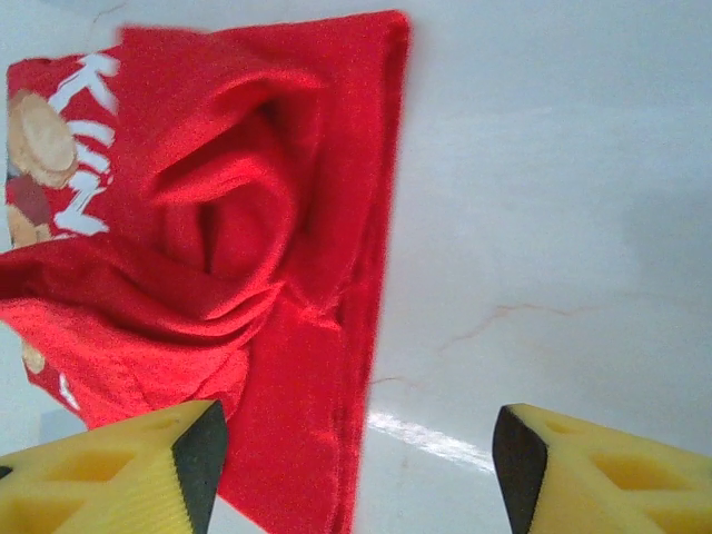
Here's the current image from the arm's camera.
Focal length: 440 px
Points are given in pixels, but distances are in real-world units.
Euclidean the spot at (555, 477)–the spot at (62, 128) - 12.5 inches
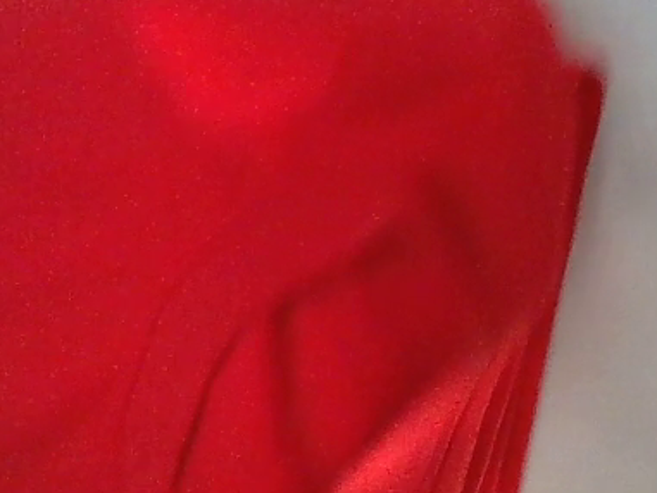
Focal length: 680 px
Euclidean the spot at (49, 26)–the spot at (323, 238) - 4.1 inches
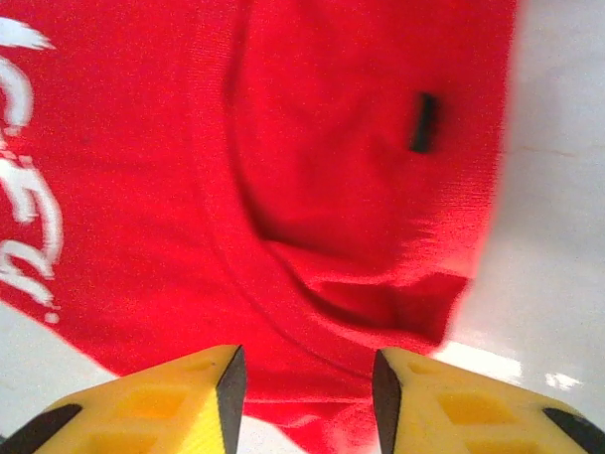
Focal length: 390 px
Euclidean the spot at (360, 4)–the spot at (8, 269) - 9.0 inches
